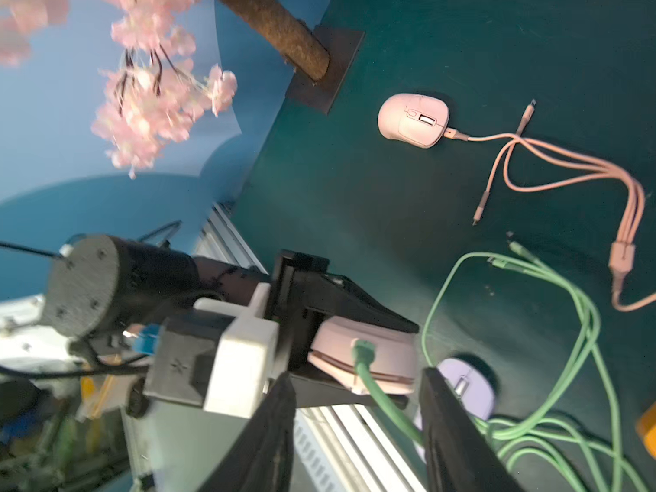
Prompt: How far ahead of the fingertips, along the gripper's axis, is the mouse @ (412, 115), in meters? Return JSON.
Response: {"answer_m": 0.334}

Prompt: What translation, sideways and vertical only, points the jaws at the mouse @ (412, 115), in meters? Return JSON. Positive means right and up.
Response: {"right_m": 0.076, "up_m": 0.039}

